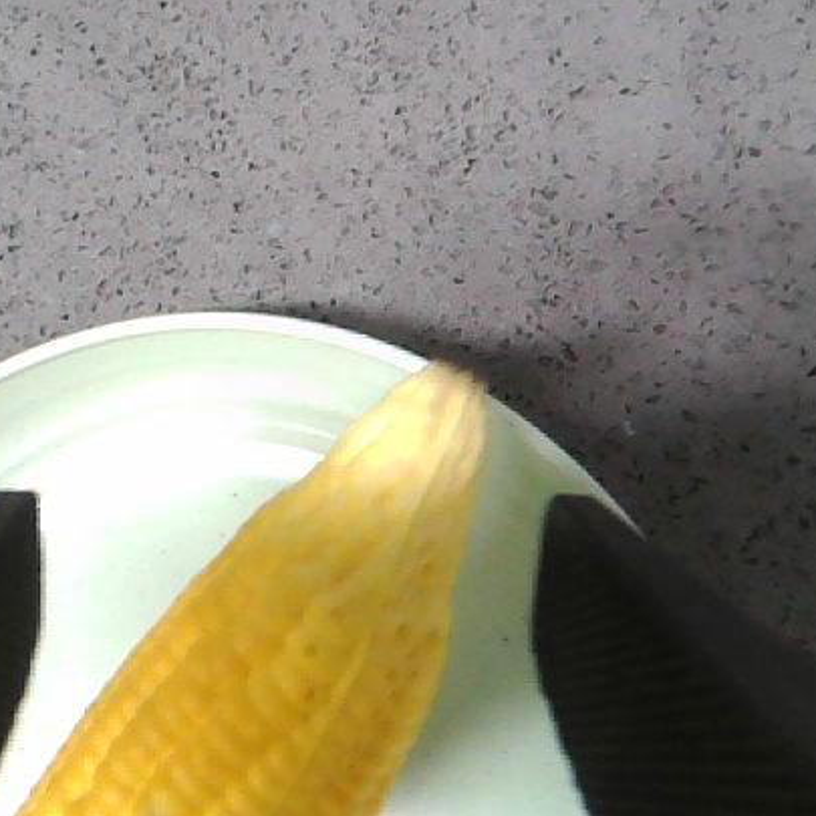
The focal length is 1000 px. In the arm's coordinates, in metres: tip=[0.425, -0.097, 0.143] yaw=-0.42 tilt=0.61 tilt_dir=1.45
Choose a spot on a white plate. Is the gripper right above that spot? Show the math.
White plate: pixel (152, 428)
Going straight down, the gripper lands at: (326, 563)
Offset right in the picture ≈ -0.041 m
Offset up in the picture ≈ 0.024 m
Picture right, in the arm's axes = (cos(yaw), sin(yaw)) = (cos(-0.42), sin(-0.42)) = (0.913, -0.408)
Picture up, in the arm's axes = (-sin(yaw), cos(yaw)) = (0.408, 0.913)
Move = offset right × picture right + offset up × picture up = -0.041 × (0.913, -0.408) + 0.024 × (0.408, 0.913) = (-0.028, 0.039) m
Target = tip + move = (0.425, -0.097) + (-0.028, 0.039) = (0.397, -0.058) m
Length of the move = √((-0.028)² + 0.039²) = 0.048 m
Lined up (within 0.02 m)? 0.048 ≥ 0.02, so no
